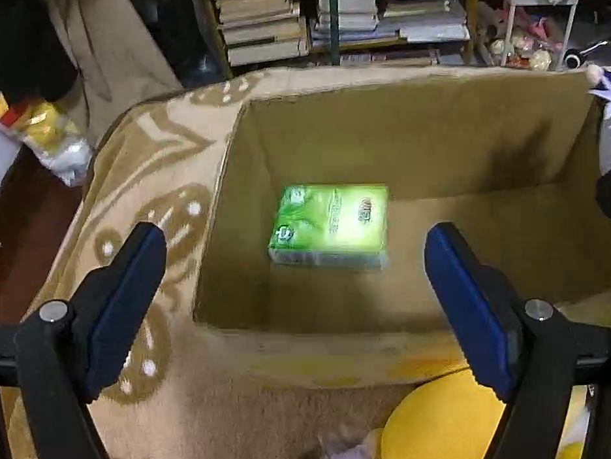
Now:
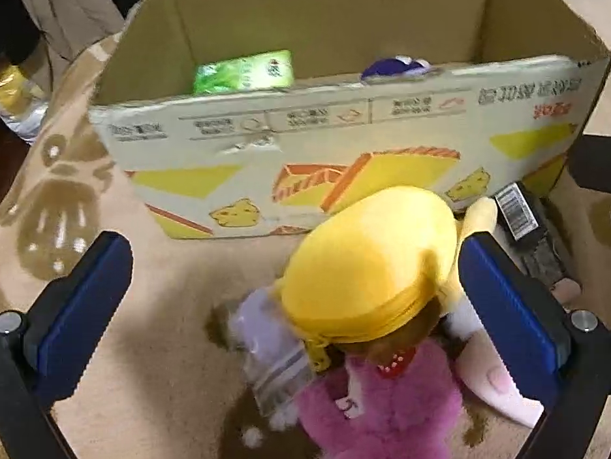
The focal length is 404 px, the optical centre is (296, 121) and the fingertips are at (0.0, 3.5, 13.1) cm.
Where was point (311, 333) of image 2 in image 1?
out of view
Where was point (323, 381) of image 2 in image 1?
out of view
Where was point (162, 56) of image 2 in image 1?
[248, 194]
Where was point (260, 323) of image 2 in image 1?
out of view
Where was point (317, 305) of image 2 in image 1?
out of view
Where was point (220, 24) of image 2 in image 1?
[307, 152]
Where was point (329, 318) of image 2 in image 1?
out of view
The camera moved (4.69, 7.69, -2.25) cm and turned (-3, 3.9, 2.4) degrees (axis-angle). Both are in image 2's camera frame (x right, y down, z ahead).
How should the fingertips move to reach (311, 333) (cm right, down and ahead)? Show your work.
Match in image 1: out of view, so can't triangulate
Estimated depth ≈ 15.2 cm
Right of the camera ≈ 0.6 cm
Down from the camera ≈ 8.8 cm
From the fingertips = (right, down, depth) - fingertips = (0.6, 8.8, 15.2) - (0.0, 3.5, 13.1) = (0.6, 5.3, 2.1) cm
If I closed now, would that point be between the fingertips? no
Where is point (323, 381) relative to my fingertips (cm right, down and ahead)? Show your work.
Match in image 1: out of view, so can't triangulate
Estimated depth ≈ 15.4 cm
Right of the camera ≈ 1.2 cm
Down from the camera ≈ 11.7 cm
From the fingertips = (right, down, depth) - fingertips = (1.2, 11.7, 15.4) - (0.0, 3.5, 13.1) = (1.2, 8.2, 2.3) cm
If I closed now, would that point be between the fingertips? no
